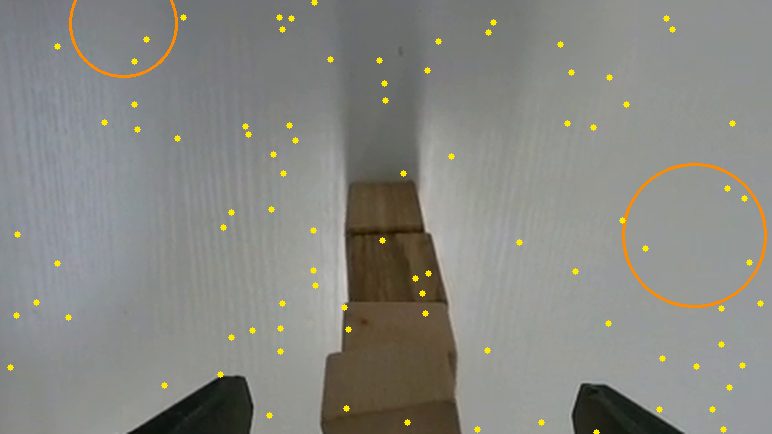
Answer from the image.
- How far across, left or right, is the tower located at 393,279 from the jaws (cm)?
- Left by 0.5 centimeters
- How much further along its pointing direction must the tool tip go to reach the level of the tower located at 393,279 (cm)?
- 6.8 centimeters
